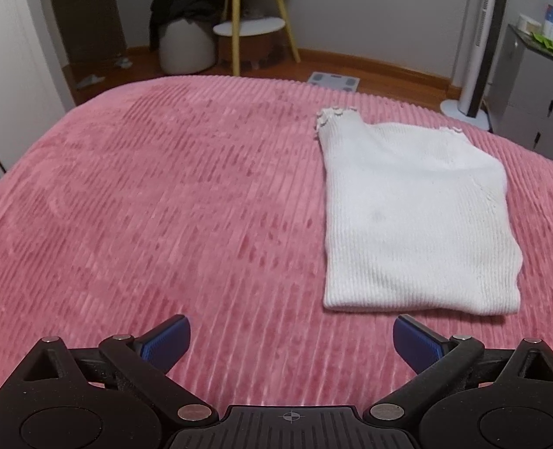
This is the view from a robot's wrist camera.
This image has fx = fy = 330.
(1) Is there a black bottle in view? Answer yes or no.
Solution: no
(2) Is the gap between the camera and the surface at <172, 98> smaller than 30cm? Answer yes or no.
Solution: no
